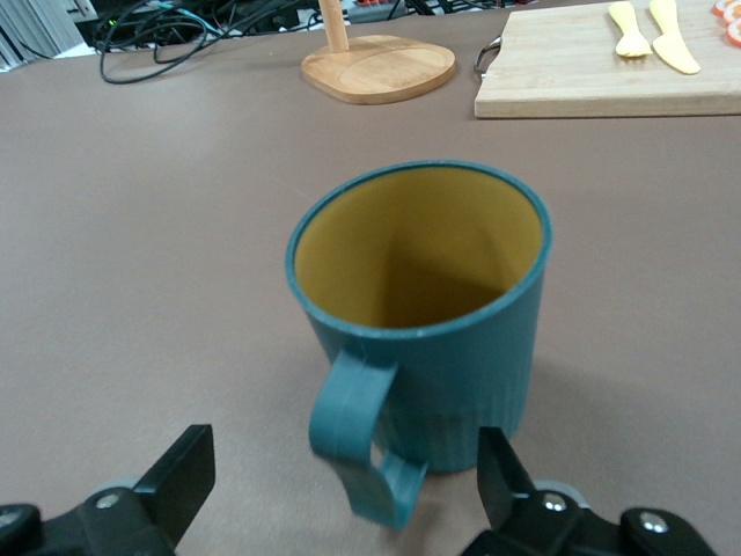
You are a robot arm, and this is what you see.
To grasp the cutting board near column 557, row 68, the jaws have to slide right.
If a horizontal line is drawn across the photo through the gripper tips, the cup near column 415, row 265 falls above it.
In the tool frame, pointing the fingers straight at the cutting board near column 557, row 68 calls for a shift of 17 cm right and 23 cm up.
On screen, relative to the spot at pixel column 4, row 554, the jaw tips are higher.
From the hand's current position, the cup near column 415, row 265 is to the right.
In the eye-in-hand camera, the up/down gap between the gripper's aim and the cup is 7 cm up.
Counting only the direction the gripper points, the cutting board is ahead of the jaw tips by 25 cm.
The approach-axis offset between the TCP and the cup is 3 cm.
